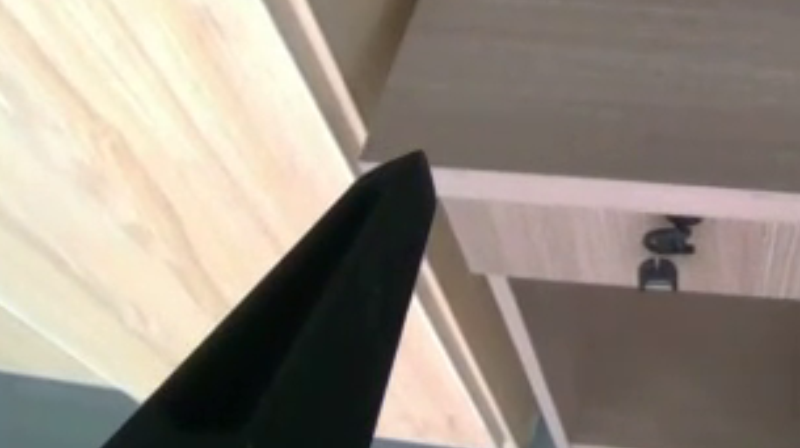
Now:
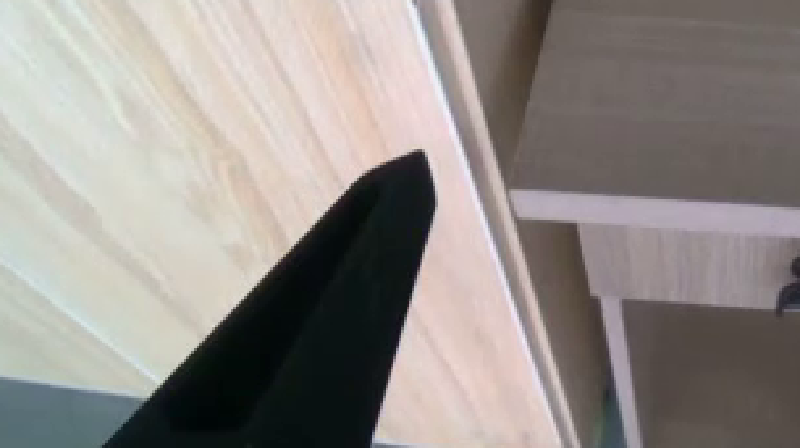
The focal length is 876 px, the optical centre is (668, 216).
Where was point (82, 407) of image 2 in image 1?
[24, 392]
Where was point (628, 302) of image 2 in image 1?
[514, 281]
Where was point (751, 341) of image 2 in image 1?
[683, 330]
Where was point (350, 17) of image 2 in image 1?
out of view
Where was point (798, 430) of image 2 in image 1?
[726, 418]
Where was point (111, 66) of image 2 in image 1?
out of view
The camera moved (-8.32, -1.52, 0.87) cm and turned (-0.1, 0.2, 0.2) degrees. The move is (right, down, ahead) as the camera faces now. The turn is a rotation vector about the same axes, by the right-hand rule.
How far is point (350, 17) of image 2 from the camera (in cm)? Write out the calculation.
Match in image 1: out of view, so can't triangulate
Depth by eye ≈ 42.3 cm
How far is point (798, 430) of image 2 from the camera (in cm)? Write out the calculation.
Match in image 1: (726, 418)
Lens distortion: small
With the camera's turn undone = (726, 418) rotated by (0.1, -0.2, -0.2) degrees = (724, 416)
Shift in x = 724 - 798 = -74 px
Pixels from centre = 724 - 668 = 56 px
Depth = (focal length × move right - pixels from centre × move ahead) / shift = (876 × (-8.32) - 56 × 0.87) / (-74) = (-7288.32 - 48.72) / (-74) = -7337.04 / (-74) = 99.1 cm
